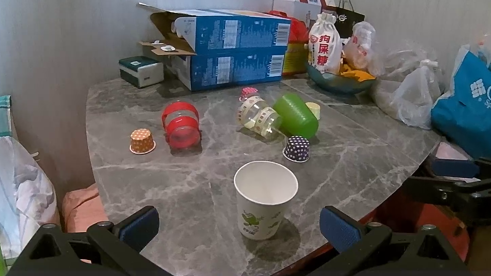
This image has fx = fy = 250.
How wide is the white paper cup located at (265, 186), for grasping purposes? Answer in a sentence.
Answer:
A gripper closing on the white paper cup located at (265, 186) needs an opening of about 6.3 centimeters.
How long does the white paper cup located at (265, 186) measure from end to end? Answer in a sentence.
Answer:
From one end to the other, the white paper cup located at (265, 186) is roughly 9.5 centimeters.
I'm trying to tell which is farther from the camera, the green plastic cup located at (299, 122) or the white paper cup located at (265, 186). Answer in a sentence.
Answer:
Between the green plastic cup located at (299, 122) and the white paper cup located at (265, 186), the greater distance from the camera belongs to the green plastic cup.
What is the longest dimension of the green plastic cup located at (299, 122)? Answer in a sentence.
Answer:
The maximum extent of the green plastic cup located at (299, 122) is roughly 10.2 centimeters.
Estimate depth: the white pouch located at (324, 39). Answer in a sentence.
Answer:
In camera coordinates, the white pouch located at (324, 39) has a depth of 67.1 centimeters.
